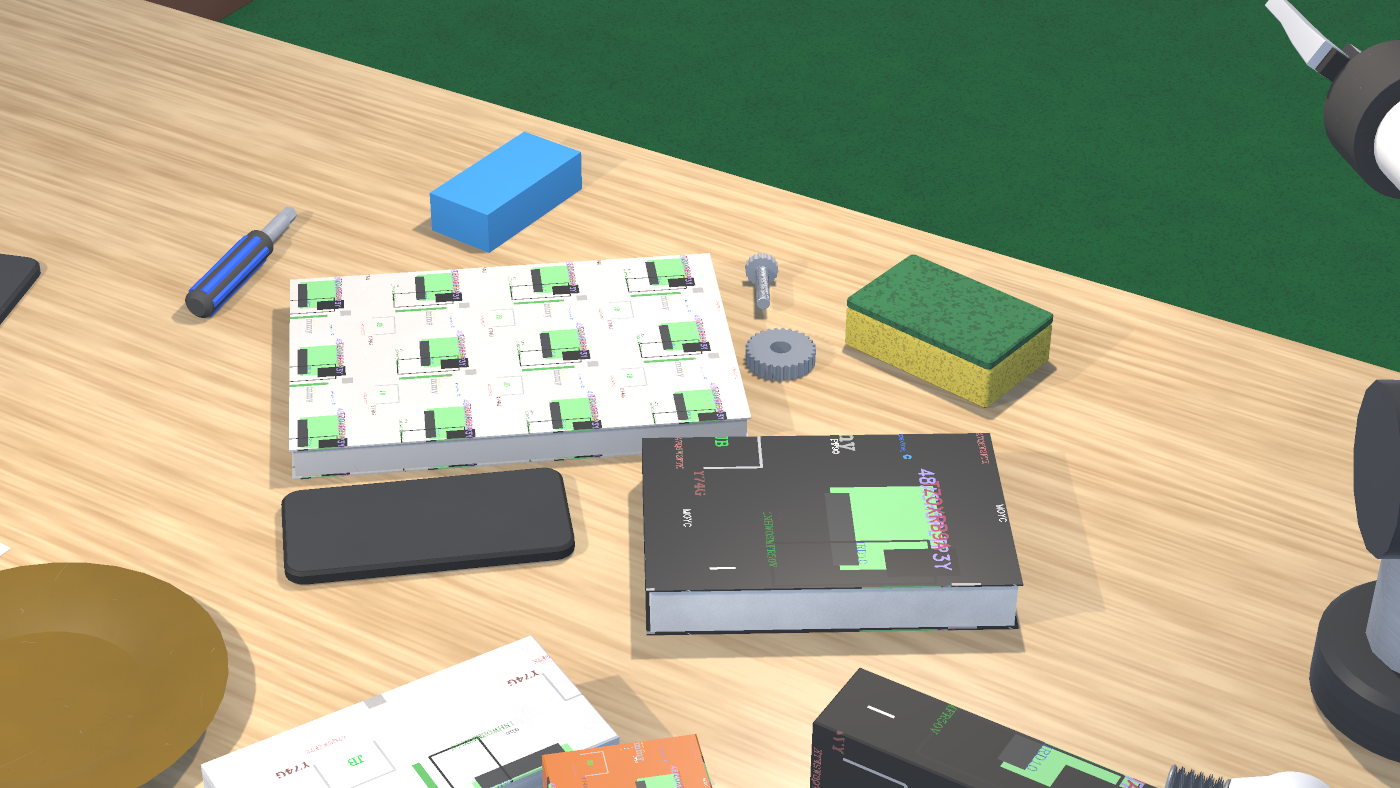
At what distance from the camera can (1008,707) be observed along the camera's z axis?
115.3 cm

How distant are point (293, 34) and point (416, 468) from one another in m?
2.377

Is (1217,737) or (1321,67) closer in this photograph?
(1217,737)

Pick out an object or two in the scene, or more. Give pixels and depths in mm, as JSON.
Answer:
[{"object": "book", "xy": [826, 535], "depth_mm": 1212}, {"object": "sponge", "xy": [948, 330], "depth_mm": 1353}]

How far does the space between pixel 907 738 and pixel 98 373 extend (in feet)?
1.877

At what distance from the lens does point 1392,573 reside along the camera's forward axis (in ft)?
3.626

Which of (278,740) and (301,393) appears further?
(301,393)

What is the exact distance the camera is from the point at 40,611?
1.191m

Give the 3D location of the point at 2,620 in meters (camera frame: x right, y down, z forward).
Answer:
(-0.334, 0.108, 1.186)

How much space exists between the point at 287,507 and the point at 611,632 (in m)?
0.188

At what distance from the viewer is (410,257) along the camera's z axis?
146.9 centimetres

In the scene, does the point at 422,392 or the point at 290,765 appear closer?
the point at 290,765

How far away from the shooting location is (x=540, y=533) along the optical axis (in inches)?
48.94

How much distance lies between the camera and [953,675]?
117.1 centimetres

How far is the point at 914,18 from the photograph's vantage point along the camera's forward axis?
3624mm

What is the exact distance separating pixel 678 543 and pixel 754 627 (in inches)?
2.18

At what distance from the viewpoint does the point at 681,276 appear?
4.655 feet

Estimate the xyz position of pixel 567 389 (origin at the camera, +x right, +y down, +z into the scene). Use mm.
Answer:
(-71, -2, 1326)
